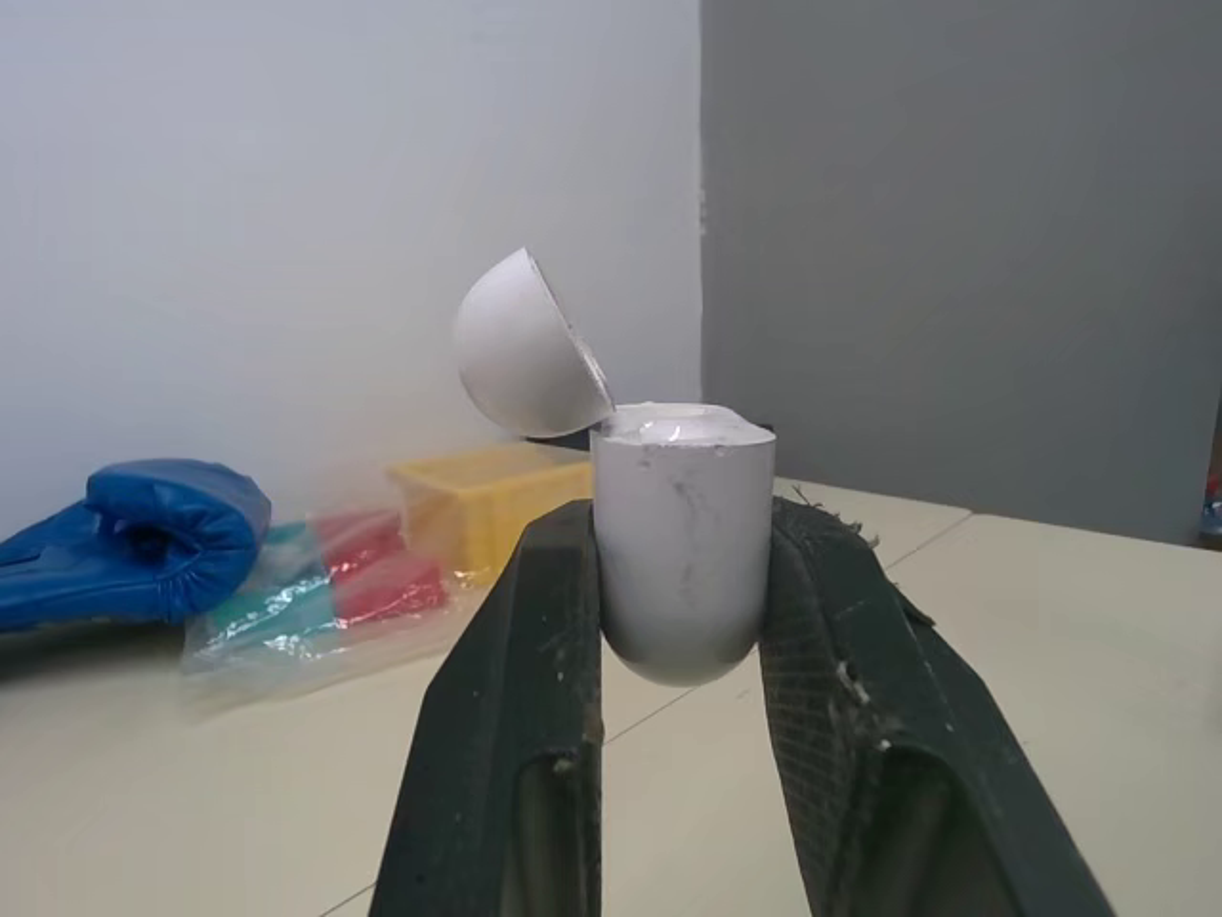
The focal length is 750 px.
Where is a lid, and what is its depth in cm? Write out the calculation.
Pixel: (531, 377)
Endpoints: (475, 285), (566, 433)
Span in the image = √((566 − 475)² + (433 − 285)²) = 174 px
Physical span ≈ 1.9 cm
Depth = focal length × physical span / span in the image = 750 × 1.9 / 174 = 8.2 cm
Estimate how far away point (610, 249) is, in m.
0.865
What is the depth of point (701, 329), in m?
1.001
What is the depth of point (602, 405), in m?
0.085
